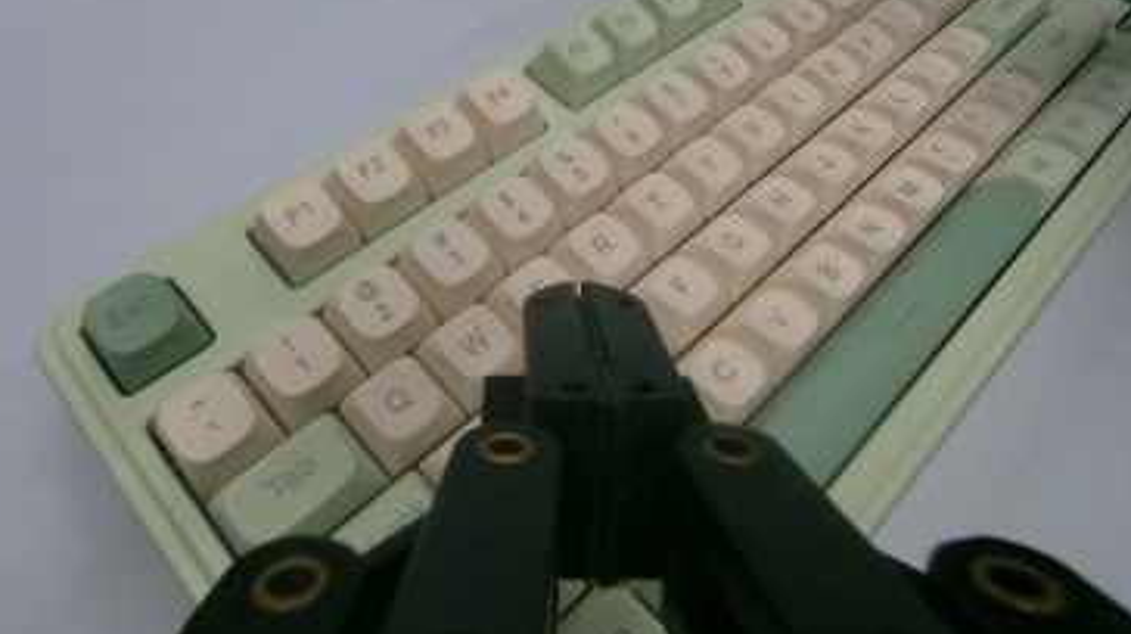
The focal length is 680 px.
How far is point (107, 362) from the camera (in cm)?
13.3
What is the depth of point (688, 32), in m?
0.193
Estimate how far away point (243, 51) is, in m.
0.232
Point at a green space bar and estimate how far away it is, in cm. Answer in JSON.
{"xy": [824, 411], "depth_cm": 13.3}
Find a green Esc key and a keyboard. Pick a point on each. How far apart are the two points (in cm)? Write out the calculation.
Green Esc key: pixel (147, 334), depth ≈ 12.7 cm
Keyboard: pixel (824, 144), depth ≈ 17.2 cm
Gap in the image plane ≈ 15.6 cm
Depth gap = 17.2 − 12.7 = 4.5 cm
Total distance = √(gap in the image plane² + depth gap²) = √(15.6² + 4.5²) = 16.2 cm
